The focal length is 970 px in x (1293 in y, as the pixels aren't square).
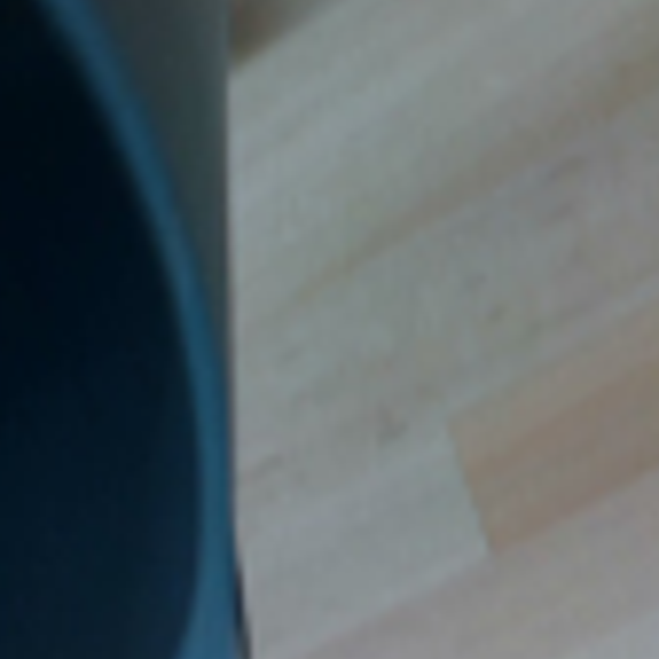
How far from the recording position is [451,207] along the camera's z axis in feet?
0.576

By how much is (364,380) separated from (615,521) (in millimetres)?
68

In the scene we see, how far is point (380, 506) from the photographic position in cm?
21.1

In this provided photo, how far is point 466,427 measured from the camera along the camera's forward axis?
0.662 ft

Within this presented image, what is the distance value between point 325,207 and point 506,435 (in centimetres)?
5.9

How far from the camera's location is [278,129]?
16.4 cm

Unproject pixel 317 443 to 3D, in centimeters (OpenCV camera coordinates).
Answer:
(-0.2, 1.8, 20.0)

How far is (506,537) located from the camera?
220 mm

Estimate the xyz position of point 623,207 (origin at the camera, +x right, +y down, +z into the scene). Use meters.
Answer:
(0.054, -0.017, 0.180)

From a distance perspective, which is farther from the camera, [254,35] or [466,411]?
[466,411]

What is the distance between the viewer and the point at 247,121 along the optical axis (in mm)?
163

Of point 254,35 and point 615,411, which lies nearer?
point 254,35

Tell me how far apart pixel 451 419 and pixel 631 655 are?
0.081m

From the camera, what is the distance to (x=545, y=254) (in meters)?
0.183

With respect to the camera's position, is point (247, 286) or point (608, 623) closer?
point (247, 286)

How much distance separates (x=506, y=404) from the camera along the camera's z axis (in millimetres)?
200

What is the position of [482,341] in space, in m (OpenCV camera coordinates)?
(0.030, 0.002, 0.191)

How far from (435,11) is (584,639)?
0.134 m

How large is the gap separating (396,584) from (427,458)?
3.1cm

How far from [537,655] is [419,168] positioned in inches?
4.44

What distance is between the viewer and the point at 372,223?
0.574 feet
